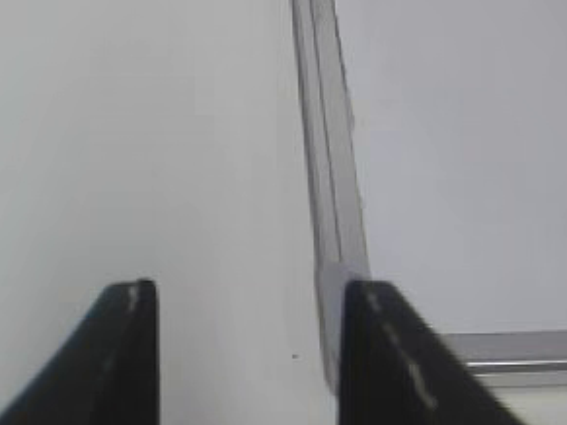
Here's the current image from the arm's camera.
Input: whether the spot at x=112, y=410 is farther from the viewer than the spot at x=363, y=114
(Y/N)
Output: N
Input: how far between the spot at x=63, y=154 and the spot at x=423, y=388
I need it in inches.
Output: 13.1
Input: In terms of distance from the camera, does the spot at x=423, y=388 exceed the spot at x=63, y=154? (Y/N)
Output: N
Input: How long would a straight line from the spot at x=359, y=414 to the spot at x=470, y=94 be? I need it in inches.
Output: 13.1
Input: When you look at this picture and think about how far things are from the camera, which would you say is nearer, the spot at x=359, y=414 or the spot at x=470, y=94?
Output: spot at x=359, y=414
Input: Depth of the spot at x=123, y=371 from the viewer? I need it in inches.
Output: 3.7
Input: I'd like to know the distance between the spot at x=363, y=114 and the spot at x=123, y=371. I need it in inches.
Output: 13.1
